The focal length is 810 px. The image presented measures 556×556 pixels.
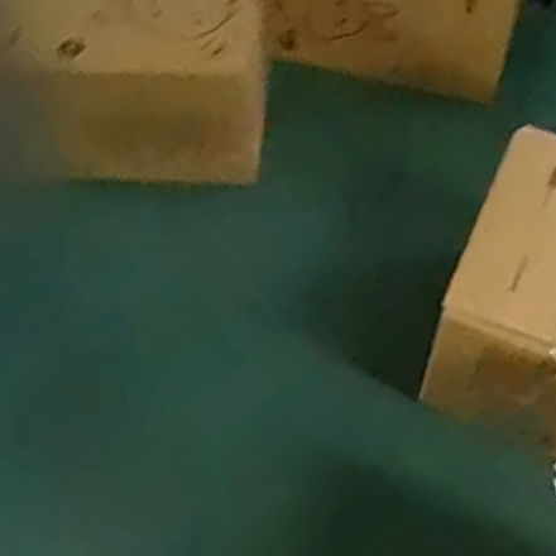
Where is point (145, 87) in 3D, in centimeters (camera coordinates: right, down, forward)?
(-24.8, -36.1, 150.8)

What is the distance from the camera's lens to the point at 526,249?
1148 mm

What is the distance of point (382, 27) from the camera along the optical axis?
1.623 metres

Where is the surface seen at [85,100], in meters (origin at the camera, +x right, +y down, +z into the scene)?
(-0.358, -0.334, 1.497)

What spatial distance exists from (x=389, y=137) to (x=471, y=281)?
800 millimetres

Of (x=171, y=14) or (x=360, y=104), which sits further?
(x=360, y=104)

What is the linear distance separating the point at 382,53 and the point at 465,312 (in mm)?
769

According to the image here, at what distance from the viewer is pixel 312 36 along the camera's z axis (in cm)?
170.3

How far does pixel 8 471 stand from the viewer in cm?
169.2

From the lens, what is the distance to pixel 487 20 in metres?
1.610

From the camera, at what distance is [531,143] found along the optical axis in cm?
123.7

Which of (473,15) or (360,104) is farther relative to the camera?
(360,104)

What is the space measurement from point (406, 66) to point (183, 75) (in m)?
0.495

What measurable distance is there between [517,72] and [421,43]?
1.153 feet

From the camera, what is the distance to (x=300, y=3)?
164.9 centimetres

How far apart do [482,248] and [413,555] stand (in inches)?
16.95

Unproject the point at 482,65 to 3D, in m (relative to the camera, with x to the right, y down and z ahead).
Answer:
(0.440, -0.461, 1.705)

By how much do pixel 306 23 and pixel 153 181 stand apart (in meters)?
0.467

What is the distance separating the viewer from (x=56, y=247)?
1.680 meters

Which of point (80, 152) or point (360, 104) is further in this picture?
point (360, 104)

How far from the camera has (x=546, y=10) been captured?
1809 millimetres
